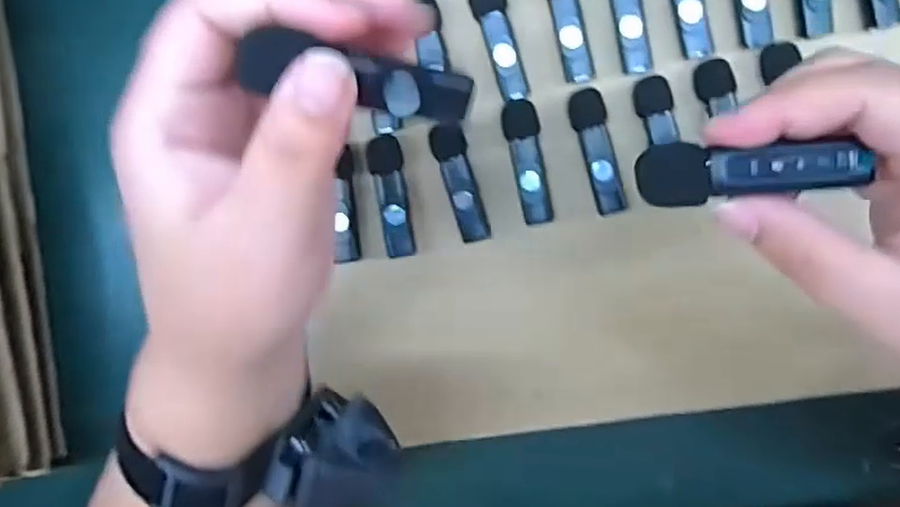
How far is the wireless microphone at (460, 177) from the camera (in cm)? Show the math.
Edges: (442, 125), (475, 242)
Actual span parallel to the image plane ≈ 6.5 cm
Apparent span = √((475 − 442)² + (242 − 125)²) = 122 px
Focal length ≈ 660 px
Depth = focal length × actual span ÷ apparent span = 660 × 6.5 ÷ 122 = 35.2 cm
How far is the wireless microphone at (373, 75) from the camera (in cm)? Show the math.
Edges: (235, 55), (472, 99)
Actual span parallel to the image plane ≈ 6.4 cm
Apparent span = √((472 − 235)² + (99 − 55)²) = 241 px
Depth = focal length × actual span ÷ apparent span = 660 × 6.4 ÷ 241 = 17.5 cm
